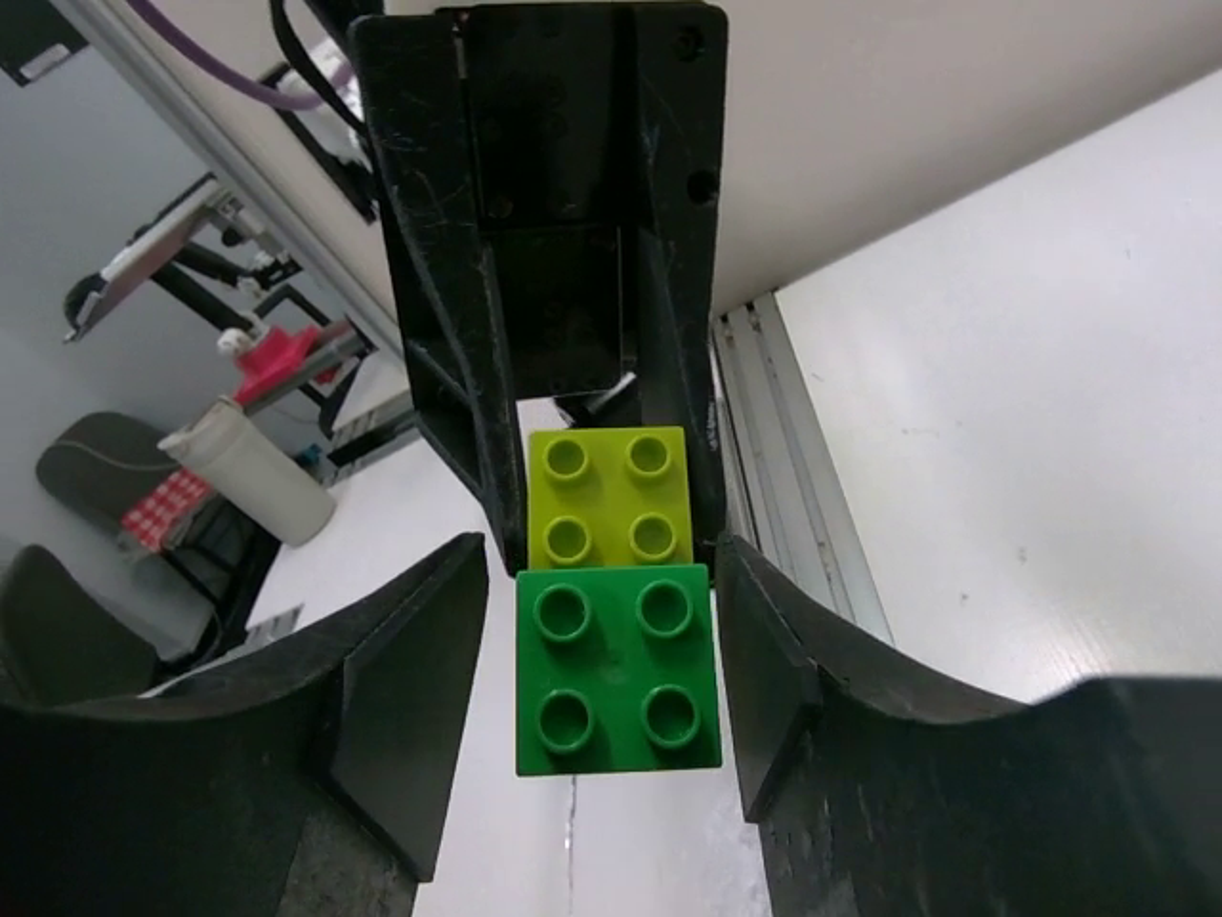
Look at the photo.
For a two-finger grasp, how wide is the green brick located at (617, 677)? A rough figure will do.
0.03 m
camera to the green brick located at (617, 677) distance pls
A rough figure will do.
0.12 m
